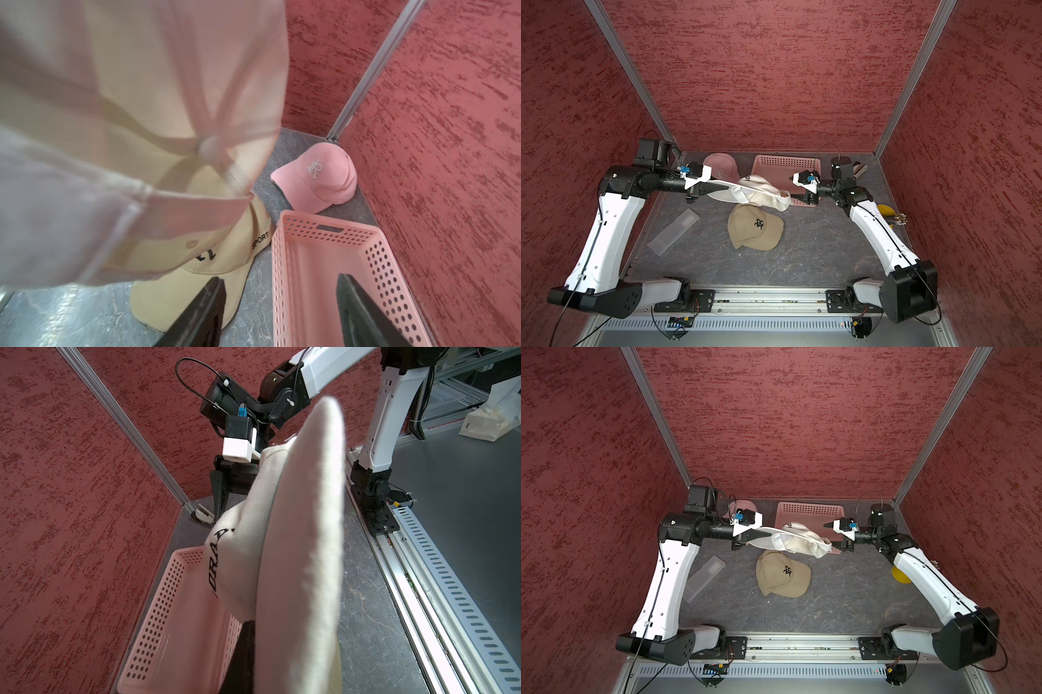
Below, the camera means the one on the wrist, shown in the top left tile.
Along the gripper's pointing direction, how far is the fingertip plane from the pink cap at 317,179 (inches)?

around 15.9 inches

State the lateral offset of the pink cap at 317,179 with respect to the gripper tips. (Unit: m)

right 0.099 metres

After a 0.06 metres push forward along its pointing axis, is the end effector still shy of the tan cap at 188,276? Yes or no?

yes

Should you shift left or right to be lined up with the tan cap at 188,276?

left

